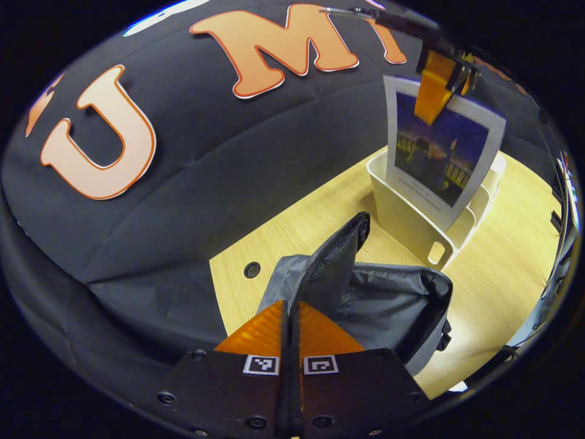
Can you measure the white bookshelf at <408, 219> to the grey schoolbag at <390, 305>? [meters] Just about 0.189 m.
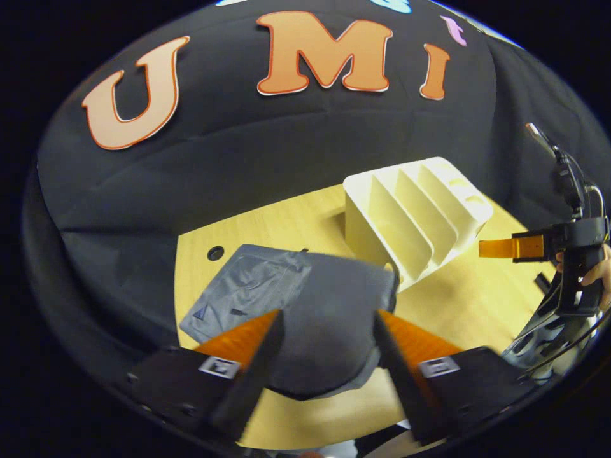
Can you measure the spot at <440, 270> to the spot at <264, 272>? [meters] Just about 0.426 m.
